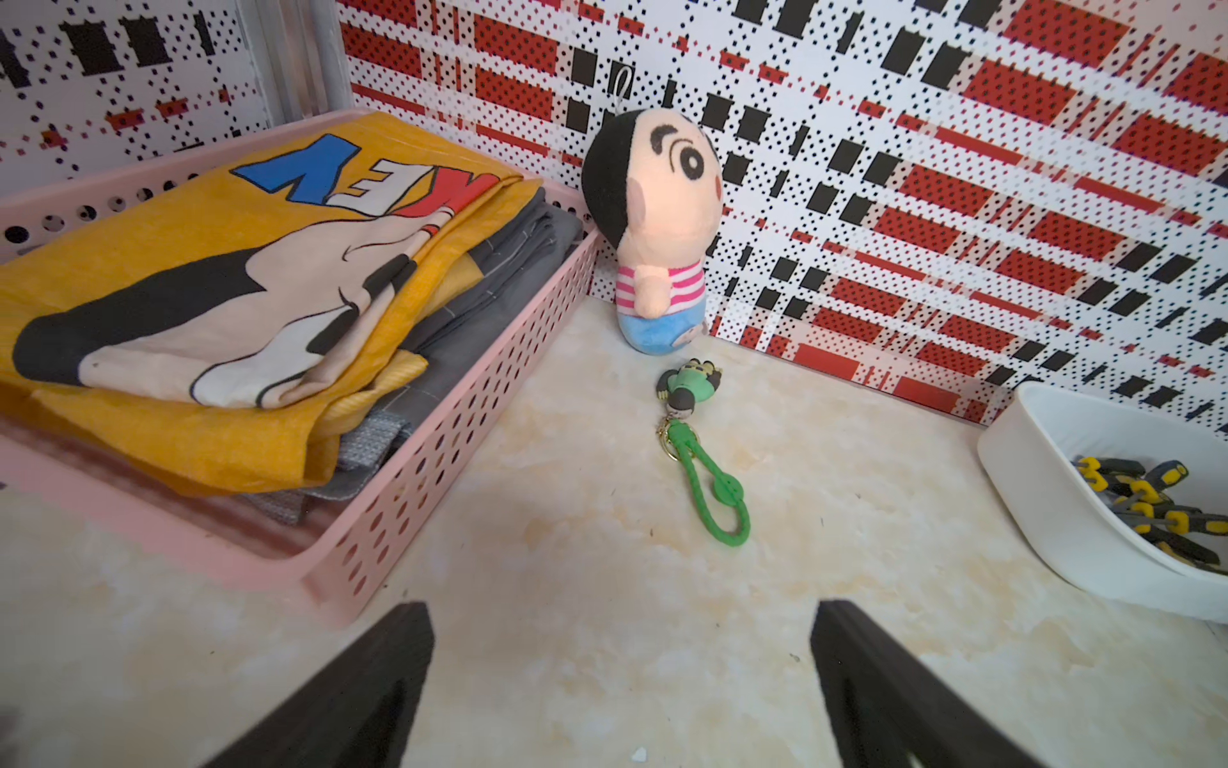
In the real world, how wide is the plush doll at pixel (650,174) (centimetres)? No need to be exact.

Close to 8 centimetres.

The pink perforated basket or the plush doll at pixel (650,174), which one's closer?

The nearer one is the pink perforated basket.

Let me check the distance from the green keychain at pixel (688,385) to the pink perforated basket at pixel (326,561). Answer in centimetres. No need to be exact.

It comes to 25 centimetres.

